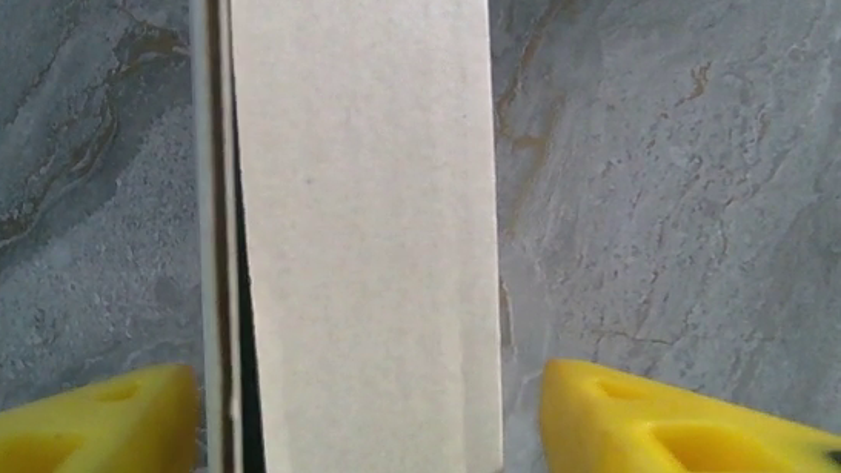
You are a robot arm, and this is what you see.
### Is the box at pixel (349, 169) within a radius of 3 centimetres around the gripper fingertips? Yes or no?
no

